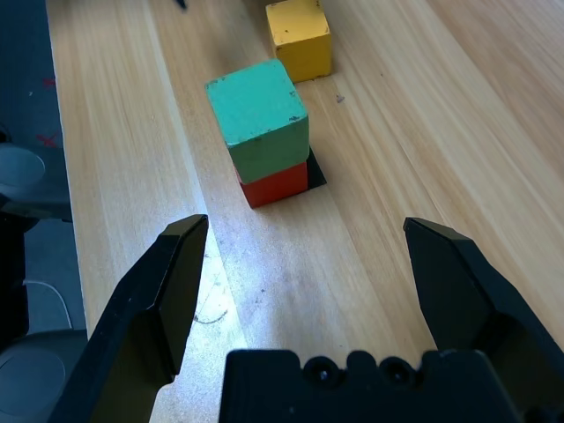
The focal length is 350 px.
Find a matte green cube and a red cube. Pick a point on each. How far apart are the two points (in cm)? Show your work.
Matte green cube: pixel (260, 119), depth ≈ 16.6 cm
Red cube: pixel (275, 185), depth ≈ 21.1 cm
Offset across the image ≈ 2.9 cm
Depth offset = 21.1 - 16.6 = 4.5 cm
Distance = sqrt(offset across the image^2 + depth offset^2) = sqrt(2.9^2 + 4.5^2) = 5.4 cm
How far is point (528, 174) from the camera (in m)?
0.215
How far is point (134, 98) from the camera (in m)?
0.279
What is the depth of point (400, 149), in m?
0.234
